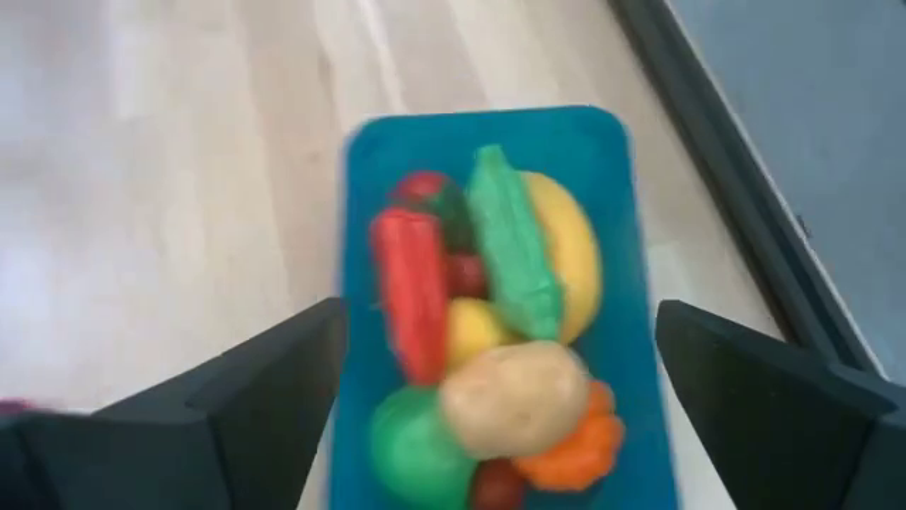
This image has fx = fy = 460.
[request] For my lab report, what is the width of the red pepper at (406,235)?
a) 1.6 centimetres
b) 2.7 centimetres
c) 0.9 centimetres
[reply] b) 2.7 centimetres
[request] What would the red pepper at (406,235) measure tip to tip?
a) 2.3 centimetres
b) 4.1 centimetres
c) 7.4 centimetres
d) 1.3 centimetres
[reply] c) 7.4 centimetres
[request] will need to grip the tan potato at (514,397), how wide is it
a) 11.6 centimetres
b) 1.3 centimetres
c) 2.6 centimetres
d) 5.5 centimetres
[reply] d) 5.5 centimetres
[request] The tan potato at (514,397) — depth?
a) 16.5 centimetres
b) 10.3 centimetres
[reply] a) 16.5 centimetres
